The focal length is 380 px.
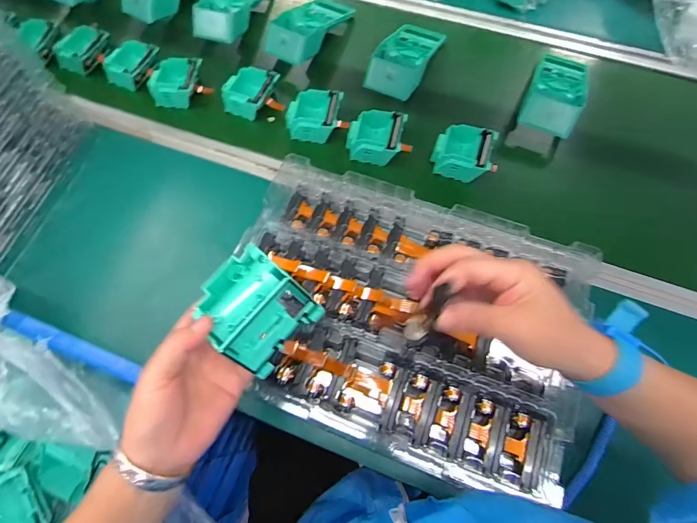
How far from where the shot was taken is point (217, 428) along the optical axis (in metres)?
0.294

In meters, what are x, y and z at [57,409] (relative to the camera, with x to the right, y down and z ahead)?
(-0.289, 0.147, 0.379)

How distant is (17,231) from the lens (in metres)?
0.529

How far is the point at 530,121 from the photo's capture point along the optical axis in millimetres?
604

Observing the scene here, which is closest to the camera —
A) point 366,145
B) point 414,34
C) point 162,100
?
point 366,145

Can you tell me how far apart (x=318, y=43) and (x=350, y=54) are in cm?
6.1

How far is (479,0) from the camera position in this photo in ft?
2.551

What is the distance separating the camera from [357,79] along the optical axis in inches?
26.17

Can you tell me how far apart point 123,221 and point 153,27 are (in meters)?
0.385

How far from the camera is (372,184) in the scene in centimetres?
47.4

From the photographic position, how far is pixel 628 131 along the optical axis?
84.3 cm

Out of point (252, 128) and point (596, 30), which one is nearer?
point (252, 128)

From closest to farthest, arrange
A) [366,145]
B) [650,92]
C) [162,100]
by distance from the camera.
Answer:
[366,145] → [162,100] → [650,92]

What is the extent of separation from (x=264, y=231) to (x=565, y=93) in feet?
1.782

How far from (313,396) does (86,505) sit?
0.613ft

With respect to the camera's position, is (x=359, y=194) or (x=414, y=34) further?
(x=414, y=34)

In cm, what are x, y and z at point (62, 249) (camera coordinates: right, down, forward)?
(-43.4, -1.8, 57.9)

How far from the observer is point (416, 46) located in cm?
67.6

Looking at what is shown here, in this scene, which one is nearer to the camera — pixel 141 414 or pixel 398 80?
pixel 141 414

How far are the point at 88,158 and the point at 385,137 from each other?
46.0 centimetres

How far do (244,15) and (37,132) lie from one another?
1.337 feet

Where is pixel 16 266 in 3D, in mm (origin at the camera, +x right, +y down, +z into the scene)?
(-464, 7, 533)

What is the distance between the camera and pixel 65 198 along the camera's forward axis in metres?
0.574
